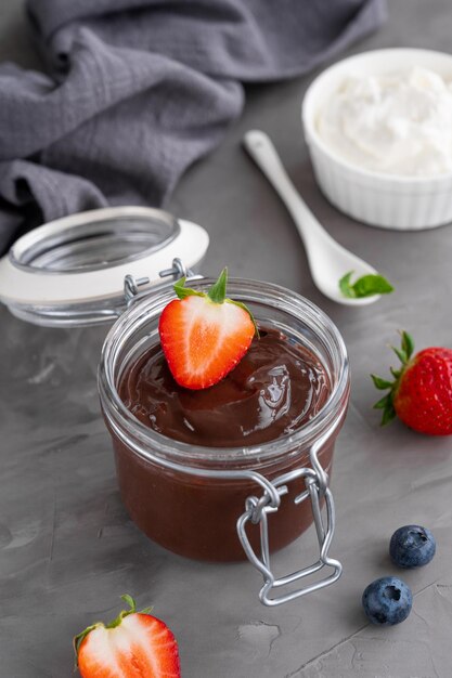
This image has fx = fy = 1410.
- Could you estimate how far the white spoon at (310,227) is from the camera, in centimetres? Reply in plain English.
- Estimated at 59.3 centimeters.
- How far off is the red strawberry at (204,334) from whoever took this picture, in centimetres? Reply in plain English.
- Estimated at 44.4 centimeters.
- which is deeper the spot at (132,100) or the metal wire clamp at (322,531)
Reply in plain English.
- Probably the spot at (132,100).
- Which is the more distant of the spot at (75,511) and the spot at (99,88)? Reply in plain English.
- The spot at (99,88) is farther.
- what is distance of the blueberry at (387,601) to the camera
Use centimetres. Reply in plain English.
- Depth: 44.7 centimeters.
